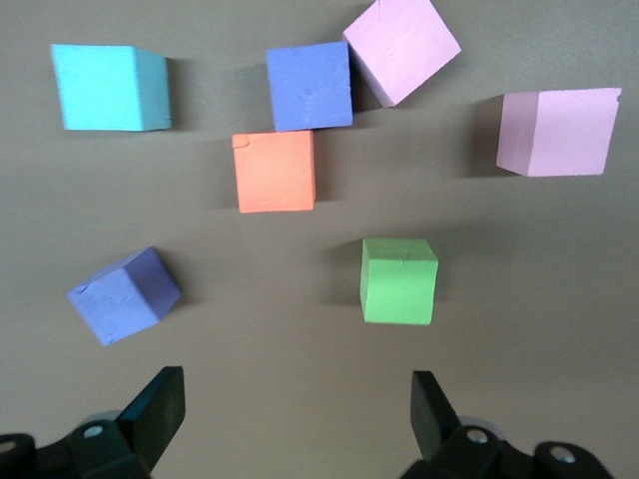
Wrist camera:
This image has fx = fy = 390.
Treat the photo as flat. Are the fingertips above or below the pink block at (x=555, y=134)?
below
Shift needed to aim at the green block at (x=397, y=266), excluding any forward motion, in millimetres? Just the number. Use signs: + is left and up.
-74, +28
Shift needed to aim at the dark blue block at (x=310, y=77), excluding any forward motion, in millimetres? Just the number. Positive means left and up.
-1, +173
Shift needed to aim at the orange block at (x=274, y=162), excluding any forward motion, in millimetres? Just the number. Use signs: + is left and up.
+28, +113
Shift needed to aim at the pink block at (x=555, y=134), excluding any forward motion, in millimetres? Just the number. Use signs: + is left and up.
-187, +134
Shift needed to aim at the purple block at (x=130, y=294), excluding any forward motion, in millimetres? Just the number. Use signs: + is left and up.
+160, +2
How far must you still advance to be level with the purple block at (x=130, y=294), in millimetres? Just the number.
176
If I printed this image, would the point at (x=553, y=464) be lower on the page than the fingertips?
yes
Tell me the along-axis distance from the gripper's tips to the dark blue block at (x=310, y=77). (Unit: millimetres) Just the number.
133
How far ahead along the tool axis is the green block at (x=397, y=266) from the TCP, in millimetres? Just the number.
166
